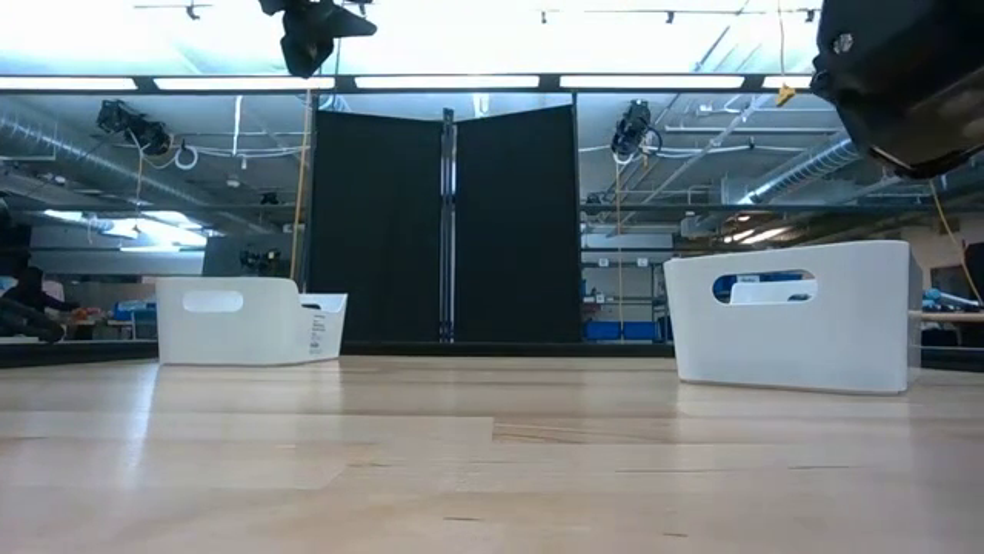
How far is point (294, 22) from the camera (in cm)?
47.8
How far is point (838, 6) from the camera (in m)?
0.137
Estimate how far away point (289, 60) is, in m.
0.512
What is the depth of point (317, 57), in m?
0.540
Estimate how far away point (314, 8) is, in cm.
48.4
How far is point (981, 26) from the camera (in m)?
0.080
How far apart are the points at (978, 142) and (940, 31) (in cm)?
5.6
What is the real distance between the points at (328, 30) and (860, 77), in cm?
45.5
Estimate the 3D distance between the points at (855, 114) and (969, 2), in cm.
8.0
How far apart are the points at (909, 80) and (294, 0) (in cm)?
50.8
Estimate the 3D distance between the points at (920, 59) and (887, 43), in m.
0.014
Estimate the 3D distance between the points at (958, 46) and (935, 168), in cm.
5.1
